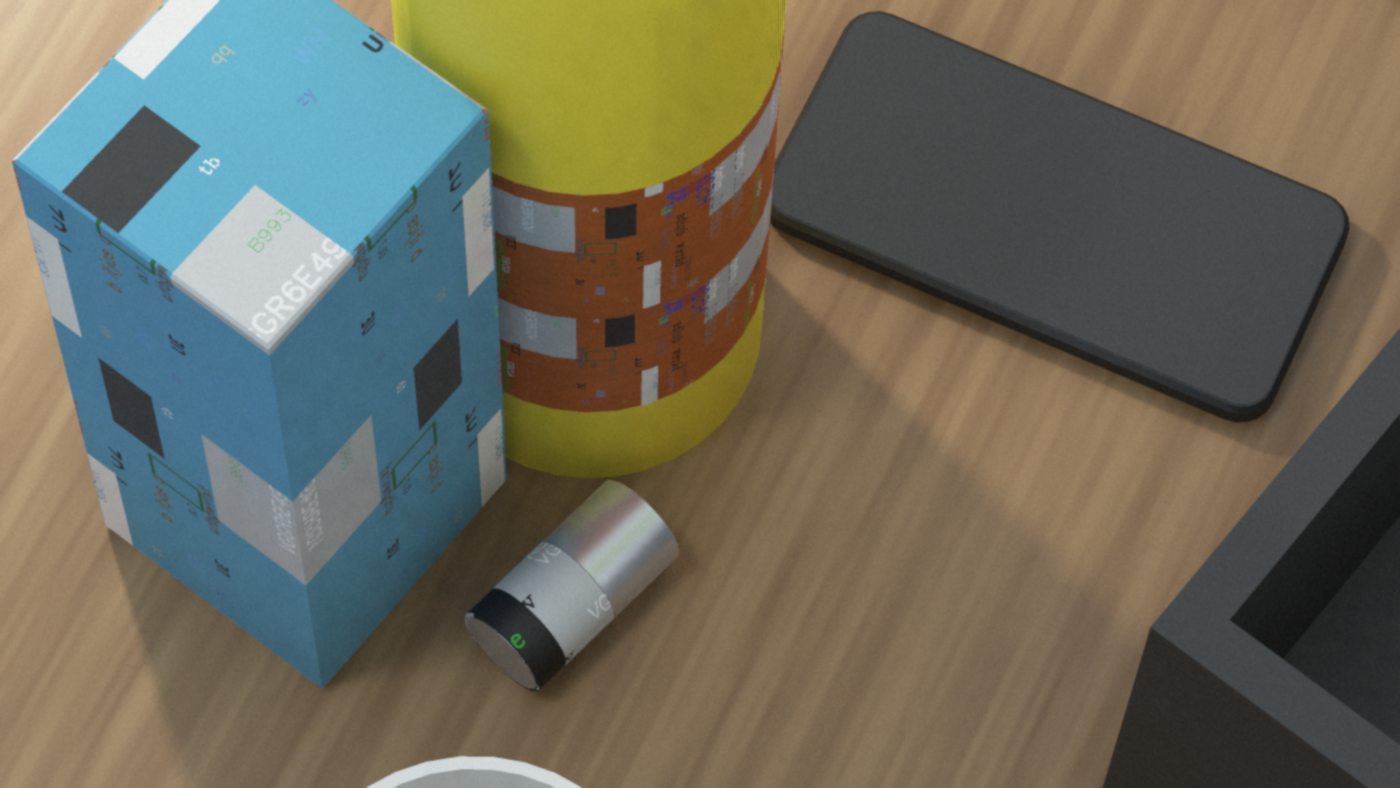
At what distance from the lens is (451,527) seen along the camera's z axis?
1.11 meters

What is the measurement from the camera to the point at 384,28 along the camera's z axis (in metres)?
1.18

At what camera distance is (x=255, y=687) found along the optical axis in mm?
1100

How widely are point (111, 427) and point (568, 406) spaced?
114mm

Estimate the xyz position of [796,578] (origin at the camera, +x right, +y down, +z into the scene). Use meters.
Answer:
(0.024, 0.046, 1.115)

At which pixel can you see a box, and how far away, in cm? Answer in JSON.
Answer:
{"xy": [276, 310], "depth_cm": 92.5}

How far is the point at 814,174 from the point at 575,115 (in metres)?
0.21

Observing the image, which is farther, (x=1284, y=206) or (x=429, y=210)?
(x=1284, y=206)

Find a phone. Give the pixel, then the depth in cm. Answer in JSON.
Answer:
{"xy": [1058, 215], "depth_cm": 115.0}

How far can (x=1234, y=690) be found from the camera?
3.204ft

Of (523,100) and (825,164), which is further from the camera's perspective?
(825,164)

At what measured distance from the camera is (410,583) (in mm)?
1108

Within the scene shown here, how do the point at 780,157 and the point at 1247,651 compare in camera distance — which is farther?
the point at 780,157

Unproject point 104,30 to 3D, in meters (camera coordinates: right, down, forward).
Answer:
(-0.157, -0.096, 1.177)

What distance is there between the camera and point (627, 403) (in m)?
1.09

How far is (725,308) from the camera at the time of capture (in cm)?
107.0

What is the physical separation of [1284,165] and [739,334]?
6.56 inches

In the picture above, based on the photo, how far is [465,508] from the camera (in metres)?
1.11

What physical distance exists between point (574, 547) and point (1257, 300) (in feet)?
0.63
